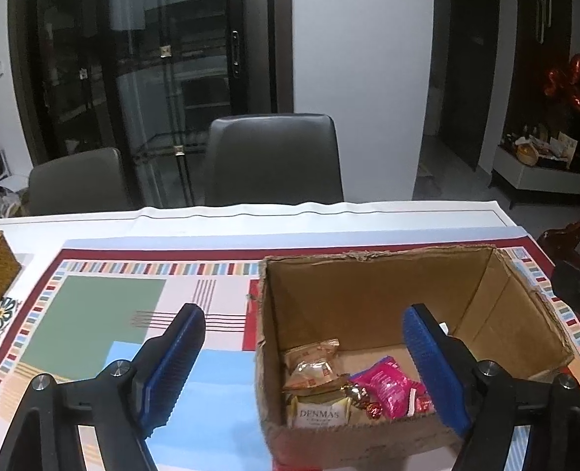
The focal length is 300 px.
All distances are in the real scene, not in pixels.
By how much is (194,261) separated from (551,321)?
0.481 meters

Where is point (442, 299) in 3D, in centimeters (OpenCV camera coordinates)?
(16.1, 6.9, 28.8)

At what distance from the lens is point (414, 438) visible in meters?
0.166

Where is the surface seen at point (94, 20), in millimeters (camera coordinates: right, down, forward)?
(-1001, -1059, 991)

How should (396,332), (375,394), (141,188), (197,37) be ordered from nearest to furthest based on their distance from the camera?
(375,394) → (396,332) → (197,37) → (141,188)

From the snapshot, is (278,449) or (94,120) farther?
(94,120)

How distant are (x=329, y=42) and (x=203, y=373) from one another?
46.83 inches

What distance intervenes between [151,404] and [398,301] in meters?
0.263

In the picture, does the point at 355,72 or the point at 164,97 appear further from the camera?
the point at 164,97

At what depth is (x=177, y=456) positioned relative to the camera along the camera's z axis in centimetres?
23.1

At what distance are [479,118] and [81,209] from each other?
297.5 centimetres

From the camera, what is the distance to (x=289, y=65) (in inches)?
43.20

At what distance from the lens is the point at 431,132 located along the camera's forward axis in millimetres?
3142

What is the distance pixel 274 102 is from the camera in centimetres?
121.8

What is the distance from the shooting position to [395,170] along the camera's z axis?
136.1 centimetres

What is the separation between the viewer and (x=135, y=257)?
0.492 meters

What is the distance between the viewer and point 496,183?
209.6 centimetres

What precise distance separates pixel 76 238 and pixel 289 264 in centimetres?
55.1

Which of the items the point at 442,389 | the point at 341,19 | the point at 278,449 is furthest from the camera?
the point at 341,19

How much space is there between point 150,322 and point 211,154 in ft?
1.879

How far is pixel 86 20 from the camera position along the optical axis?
3.233ft

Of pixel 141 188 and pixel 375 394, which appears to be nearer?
pixel 375 394

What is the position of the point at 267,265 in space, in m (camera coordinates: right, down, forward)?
(-0.019, 0.024, 0.250)
